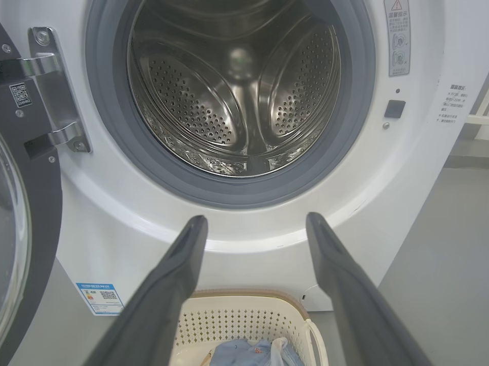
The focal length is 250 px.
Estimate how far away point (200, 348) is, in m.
0.466
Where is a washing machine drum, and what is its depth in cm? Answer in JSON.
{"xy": [233, 100], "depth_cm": 60.4}
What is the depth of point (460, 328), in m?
0.526
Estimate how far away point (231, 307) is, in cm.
44.3
